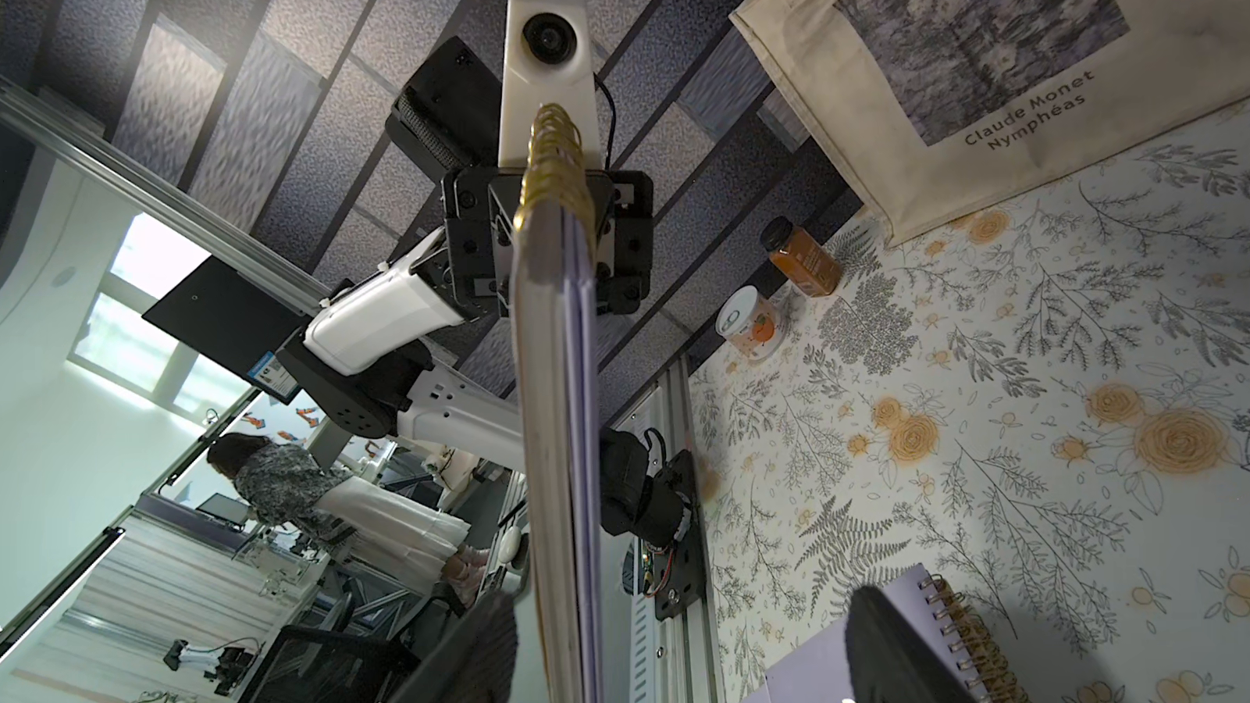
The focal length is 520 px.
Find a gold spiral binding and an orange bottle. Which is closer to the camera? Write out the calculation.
Gold spiral binding: at (1007, 697), depth ≈ 27.1 cm
Orange bottle: at (799, 258), depth ≈ 63.4 cm
Depths: 27.1 < 63.4
Answer: gold spiral binding
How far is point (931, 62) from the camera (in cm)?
47.9
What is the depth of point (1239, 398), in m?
0.298
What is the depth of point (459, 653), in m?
0.079
